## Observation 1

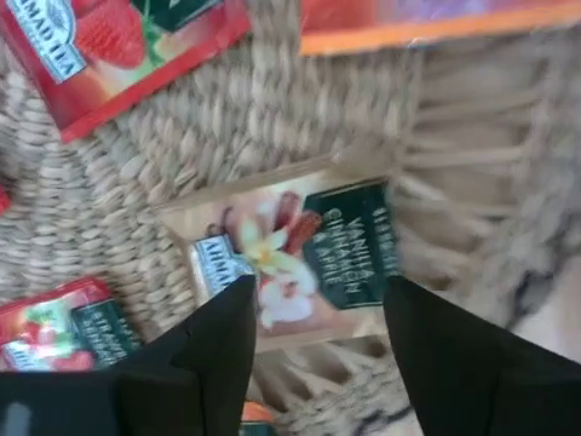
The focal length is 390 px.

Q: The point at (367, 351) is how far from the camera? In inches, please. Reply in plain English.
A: 5.7 in.
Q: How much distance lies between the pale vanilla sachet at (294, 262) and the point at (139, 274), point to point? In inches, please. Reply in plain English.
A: Roughly 2.4 in in a straight line.
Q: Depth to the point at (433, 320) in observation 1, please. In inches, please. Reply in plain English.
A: 3.1 in from the camera.
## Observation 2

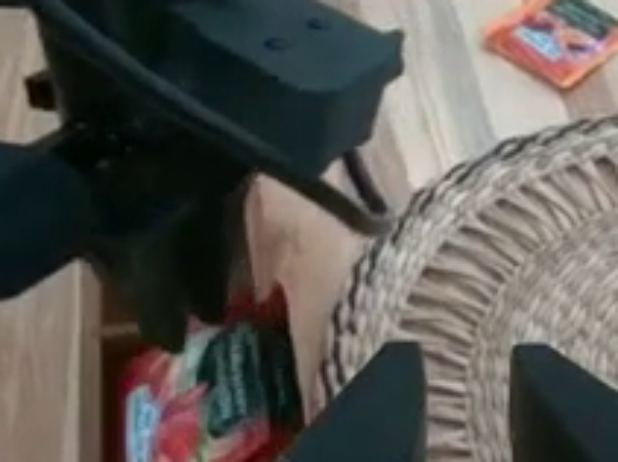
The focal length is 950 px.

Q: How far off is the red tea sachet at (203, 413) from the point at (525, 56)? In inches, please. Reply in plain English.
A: 12.2 in
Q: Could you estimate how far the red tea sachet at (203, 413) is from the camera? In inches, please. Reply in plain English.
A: I'd say 13.5 in.
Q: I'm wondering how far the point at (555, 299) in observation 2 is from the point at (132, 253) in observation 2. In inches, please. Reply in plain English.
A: Just about 8.5 in.
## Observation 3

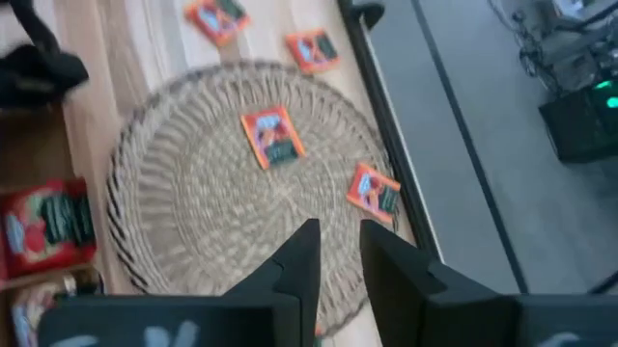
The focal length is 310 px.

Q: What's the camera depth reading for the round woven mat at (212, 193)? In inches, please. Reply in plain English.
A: Close to 14.5 in.
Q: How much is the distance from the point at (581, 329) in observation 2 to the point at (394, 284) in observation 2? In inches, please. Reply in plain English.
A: Roughly 3.5 in.
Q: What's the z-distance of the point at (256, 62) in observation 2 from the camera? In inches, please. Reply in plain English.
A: Its depth is about 10.3 in.
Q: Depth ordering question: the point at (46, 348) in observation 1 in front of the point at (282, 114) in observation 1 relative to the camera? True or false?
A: False
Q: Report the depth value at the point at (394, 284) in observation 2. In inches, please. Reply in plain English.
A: The camera is 17.5 in from the point at (394, 284) in observation 2.
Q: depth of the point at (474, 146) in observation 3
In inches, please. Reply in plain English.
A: Maybe 80.0 in.
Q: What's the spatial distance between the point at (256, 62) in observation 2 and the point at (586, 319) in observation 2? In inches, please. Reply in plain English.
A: I get 9.3 in.
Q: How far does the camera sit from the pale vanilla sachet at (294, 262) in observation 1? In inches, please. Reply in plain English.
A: The pale vanilla sachet at (294, 262) in observation 1 sits about 5.3 in away.
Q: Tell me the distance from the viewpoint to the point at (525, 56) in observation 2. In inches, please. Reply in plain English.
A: Depth: 21.4 in.
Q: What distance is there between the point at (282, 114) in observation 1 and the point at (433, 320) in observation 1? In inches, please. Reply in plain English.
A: About 3.0 in apart.
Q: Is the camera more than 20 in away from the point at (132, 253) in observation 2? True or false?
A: False
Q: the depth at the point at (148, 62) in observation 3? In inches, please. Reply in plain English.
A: The depth is 15.0 in.
